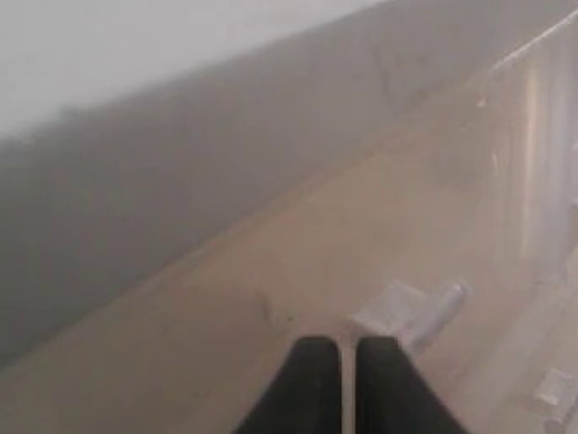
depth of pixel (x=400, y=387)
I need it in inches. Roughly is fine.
Approximately 4 inches.
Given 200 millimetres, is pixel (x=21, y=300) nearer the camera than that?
Yes.
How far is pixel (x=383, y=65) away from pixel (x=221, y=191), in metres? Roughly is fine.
Approximately 0.04 metres.
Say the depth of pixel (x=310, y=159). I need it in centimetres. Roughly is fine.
Approximately 11 centimetres.
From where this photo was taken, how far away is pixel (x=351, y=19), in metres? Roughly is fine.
Approximately 0.12 metres.
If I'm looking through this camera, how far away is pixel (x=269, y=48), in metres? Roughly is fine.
Approximately 0.10 metres.
